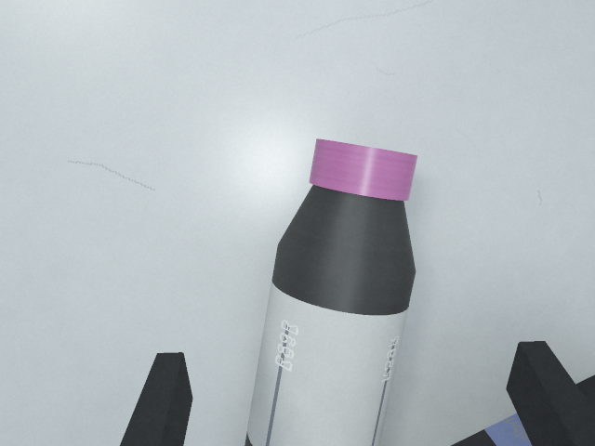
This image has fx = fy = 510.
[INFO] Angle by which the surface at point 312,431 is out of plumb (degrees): 77 degrees
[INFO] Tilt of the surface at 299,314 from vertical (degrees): 52 degrees
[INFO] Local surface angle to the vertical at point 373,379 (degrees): 61 degrees
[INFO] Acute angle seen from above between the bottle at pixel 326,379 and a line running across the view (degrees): 80 degrees
